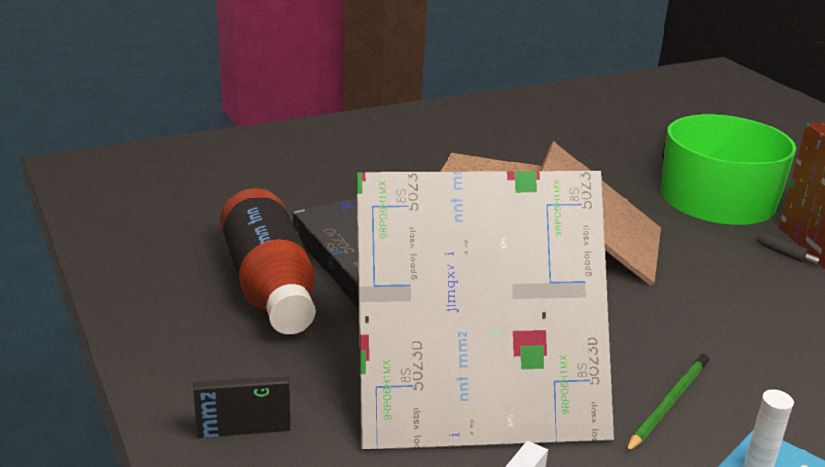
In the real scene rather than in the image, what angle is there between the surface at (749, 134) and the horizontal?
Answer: 89°
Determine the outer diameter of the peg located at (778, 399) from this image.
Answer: 0.5 inches
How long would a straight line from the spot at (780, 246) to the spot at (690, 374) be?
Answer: 8.1 inches
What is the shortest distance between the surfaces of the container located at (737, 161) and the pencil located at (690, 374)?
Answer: 8.2 inches
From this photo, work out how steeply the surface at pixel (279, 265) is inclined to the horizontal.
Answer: 25°
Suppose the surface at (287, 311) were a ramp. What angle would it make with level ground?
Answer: 90°
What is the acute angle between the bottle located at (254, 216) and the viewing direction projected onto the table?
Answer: 20°
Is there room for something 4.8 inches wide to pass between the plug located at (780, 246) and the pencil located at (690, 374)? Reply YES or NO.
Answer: YES
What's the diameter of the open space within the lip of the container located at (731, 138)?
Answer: 4.0 inches
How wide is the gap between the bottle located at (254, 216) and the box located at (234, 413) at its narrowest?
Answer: 3.0 inches
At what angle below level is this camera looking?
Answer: 29°
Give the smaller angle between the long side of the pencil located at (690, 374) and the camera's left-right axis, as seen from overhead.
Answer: 53°
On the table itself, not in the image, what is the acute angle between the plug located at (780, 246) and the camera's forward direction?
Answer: 47°
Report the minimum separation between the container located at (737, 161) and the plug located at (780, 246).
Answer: 1.2 inches
